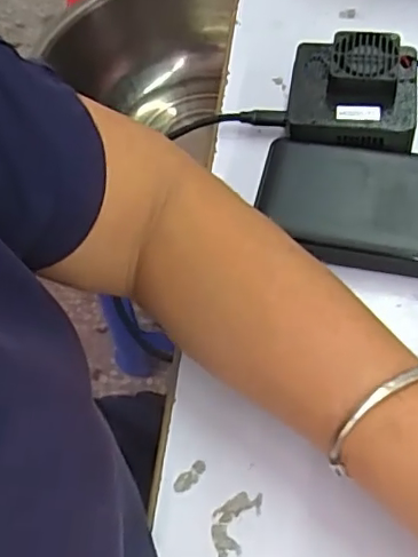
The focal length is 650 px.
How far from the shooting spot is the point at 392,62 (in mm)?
378

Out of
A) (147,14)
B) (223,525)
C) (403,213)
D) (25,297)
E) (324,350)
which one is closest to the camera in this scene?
(25,297)

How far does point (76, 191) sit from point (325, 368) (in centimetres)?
11.9

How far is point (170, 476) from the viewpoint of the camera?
321 mm

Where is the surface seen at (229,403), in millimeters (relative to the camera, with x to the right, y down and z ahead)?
(11, 63, 332)

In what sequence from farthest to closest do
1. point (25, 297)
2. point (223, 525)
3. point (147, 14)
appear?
point (147, 14) > point (223, 525) > point (25, 297)

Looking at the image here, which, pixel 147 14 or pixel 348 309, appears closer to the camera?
pixel 348 309

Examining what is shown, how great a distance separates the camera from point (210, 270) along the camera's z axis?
277 millimetres

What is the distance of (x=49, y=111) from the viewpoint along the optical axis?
243 millimetres

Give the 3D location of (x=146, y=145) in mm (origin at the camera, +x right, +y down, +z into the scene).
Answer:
(-27, -58, 284)

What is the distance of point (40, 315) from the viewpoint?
240 mm

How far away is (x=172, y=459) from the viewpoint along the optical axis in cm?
32.5

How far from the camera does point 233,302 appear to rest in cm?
27.4

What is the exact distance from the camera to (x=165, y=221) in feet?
0.915

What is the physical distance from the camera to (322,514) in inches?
11.89

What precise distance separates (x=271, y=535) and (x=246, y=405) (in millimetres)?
62

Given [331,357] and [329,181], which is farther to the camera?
[329,181]

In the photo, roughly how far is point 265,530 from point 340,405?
0.279 feet

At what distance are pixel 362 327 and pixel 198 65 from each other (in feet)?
2.257

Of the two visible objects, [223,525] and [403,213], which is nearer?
[223,525]

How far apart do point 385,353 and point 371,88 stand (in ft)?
0.607

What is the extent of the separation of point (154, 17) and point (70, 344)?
676mm

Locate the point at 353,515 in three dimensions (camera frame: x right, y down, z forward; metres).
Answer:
(0.067, 0.110, 0.299)
